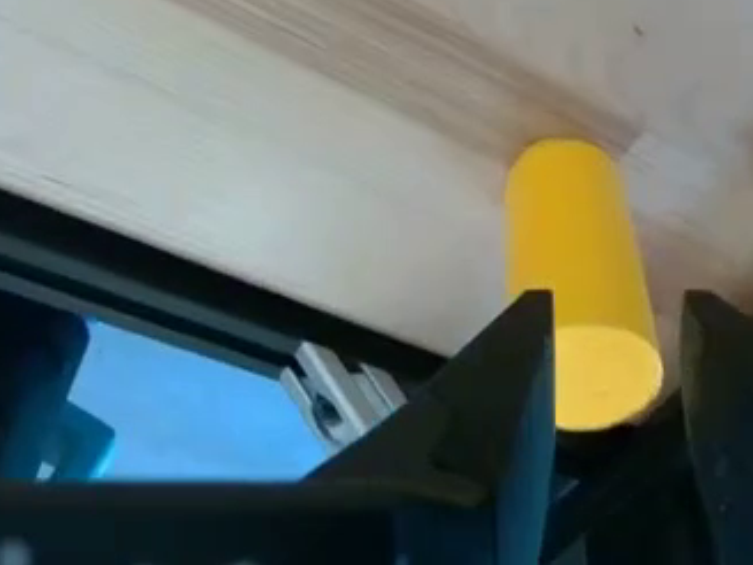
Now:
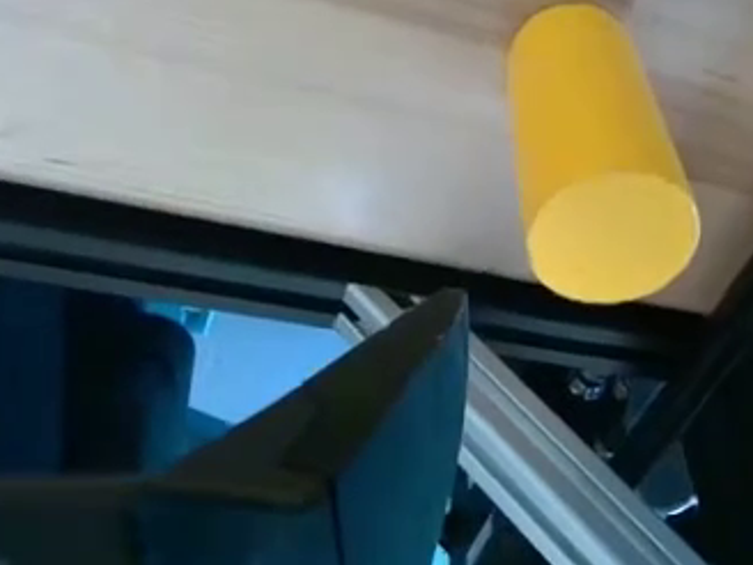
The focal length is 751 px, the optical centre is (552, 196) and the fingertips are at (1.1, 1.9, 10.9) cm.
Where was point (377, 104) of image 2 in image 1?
[377, 189]
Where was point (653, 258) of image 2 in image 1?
[615, 396]
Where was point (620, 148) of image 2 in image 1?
[603, 291]
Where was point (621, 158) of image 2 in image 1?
[602, 304]
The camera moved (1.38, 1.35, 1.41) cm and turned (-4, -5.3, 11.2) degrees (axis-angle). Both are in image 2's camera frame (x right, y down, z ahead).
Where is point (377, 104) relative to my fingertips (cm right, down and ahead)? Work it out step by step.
Same point in image 1: (377, 189)
Lens distortion: small
With the camera's turn undone = (377, 189) rotated by (4, 5.3, -11.2) degrees = (445, 164)
Disparity in x = 445 - 377 = 68 px
Pixels from centre = 445 - 552 = -107 px
Depth = (focal length * move right - pixels from centre * move ahead) / disparity = (751 * 1.38 - (-107) * 1.41) / 68 = (1036.38 - (-150.87)) / 68 = 1187.25 / 68 = 17.5 cm
Right of the camera = (x - centre x) * depth / focal length = (377 - 552) * 17.5 / 751 = -4.1 cm
Down from the camera = (y - centre y) * depth / focal length = (104 - 196) * 17.5 / 751 = -2.1 cm
From the fingertips = (right, down, depth) - fingertips = (-4.1, -2.1, 17.5) - (1.1, 1.9, 10.9) = (-5.2, -4.0, 6.6) cm
Between the fingers? no
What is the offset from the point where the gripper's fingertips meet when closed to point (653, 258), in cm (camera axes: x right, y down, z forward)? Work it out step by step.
Same point in image 1: (615, 396)
Lens distortion: small
With the camera's turn undone = (615, 396) rotated by (4, 5.3, -11.2) degrees = (717, 321)
Disparity in x = 717 - 653 = 64 px
Pixels from centre = 717 - 552 = 165 px
Depth = (focal length * move right - pixels from centre * move ahead) / disparity = (751 * 1.38 - 165 * 1.41) / 64 = (1036.38 - 232.65) / 64 = 803.73 / 64 = 12.6 cm
Right of the camera = (x - centre x) * depth / focal length = (653 - 552) * 12.6 / 751 = 1.7 cm
Down from the camera = (y - centre y) * depth / focal length = (258 - 196) * 12.6 / 751 = 1.0 cm
From the fingertips = (right, down, depth) - fingertips = (1.7, 1.0, 12.6) - (1.1, 1.9, 10.9) = (0.6, -0.9, 1.7) cm
Between the fingers? no
